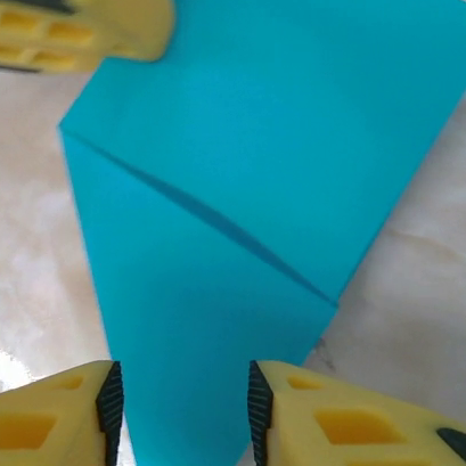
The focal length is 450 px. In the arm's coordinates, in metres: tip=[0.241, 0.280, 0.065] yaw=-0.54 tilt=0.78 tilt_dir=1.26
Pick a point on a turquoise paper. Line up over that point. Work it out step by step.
Turquoise paper: at (243, 163)
Going straight down, the gripper lands at: (213, 375)
Gap right in the picture ≈ 0.012 m
Gap up in the picture ≈ 0.057 m
Picture right, in the arm's axes = (cos(yaw), sin(yaw)) = (cos(-0.54), sin(-0.54)) = (0.858, -0.514)
Picture up, in the arm's axes = (-sin(yaw), cos(yaw)) = (0.514, 0.858)
Move = gap right · picture right + gap up · picture up = 0.012 · (0.858, -0.514) + 0.057 · (0.514, 0.858) = (0.040, 0.043) m
Target = tip + move = (0.241, 0.280) + (0.040, 0.043) = (0.281, 0.323) m
Length of the move = √(0.040² + 0.043²) = 0.059 m
Lined up already (within 0.02 m)? 0.059 ≥ 0.02, so no
